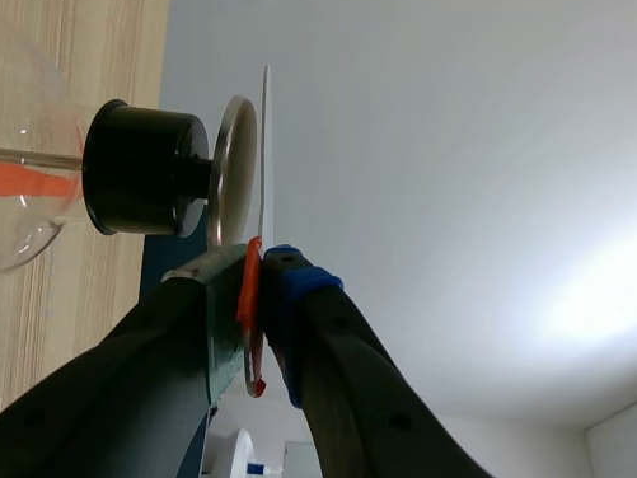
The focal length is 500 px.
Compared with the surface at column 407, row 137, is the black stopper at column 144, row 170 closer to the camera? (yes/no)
Yes.

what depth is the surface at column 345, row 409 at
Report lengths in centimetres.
Looks like 7.2 cm.

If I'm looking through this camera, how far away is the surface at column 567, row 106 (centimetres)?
It's 112.7 cm away.

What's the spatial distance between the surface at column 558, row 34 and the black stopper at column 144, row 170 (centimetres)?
I get 108.4 cm.

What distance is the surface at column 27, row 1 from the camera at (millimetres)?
279 mm.

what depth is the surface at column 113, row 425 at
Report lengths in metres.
The camera is 0.067 m from the surface at column 113, row 425.

